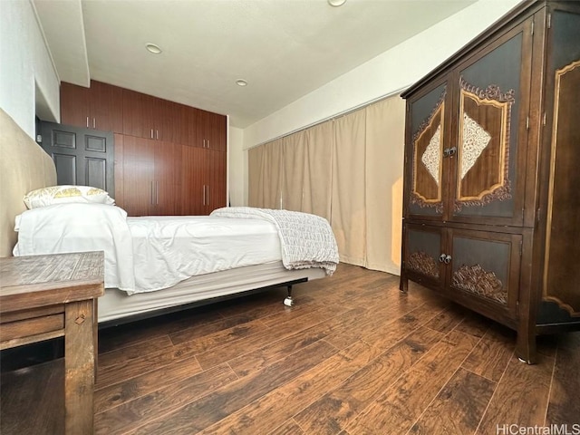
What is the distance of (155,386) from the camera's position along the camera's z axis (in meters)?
1.00

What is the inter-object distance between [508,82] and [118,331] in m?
2.66

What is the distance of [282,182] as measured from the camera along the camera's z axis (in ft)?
14.5

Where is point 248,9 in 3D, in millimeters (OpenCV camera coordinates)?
(-373, -1881, 2137)

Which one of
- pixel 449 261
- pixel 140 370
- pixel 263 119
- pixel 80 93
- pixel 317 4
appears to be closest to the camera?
pixel 140 370

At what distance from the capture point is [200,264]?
4.67 ft

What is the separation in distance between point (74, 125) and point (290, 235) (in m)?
3.61

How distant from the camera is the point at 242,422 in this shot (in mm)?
832

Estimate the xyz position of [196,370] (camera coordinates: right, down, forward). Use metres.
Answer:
(-0.44, 0.71, 1.11)

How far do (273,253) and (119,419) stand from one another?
1.11m

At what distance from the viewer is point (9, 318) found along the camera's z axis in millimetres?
529

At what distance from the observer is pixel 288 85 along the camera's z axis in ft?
11.5

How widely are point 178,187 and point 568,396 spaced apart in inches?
181

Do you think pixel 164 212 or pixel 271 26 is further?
pixel 164 212

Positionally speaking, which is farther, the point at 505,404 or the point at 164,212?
the point at 164,212

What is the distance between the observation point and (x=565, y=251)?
1.21 metres

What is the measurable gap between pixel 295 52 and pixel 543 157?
2552mm

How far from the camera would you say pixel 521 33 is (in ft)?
3.99

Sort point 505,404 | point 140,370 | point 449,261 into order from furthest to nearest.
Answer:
point 449,261
point 140,370
point 505,404

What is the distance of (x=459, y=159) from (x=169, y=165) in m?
4.05

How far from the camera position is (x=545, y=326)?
3.91ft

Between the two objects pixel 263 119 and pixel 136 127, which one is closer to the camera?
pixel 136 127

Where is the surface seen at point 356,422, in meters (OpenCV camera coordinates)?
(0.24, 0.73, 0.83)
